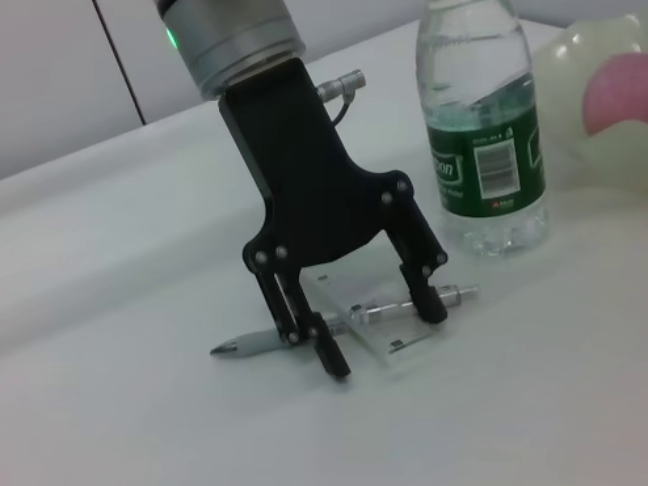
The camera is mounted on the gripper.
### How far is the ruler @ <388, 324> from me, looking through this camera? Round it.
42 cm

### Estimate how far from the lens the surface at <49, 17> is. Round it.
78 cm

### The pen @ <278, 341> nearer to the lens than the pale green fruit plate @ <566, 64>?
yes

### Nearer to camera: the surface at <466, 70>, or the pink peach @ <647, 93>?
the surface at <466, 70>

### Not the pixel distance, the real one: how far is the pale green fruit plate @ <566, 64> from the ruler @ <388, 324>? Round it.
25 cm

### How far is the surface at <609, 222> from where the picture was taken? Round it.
46 cm

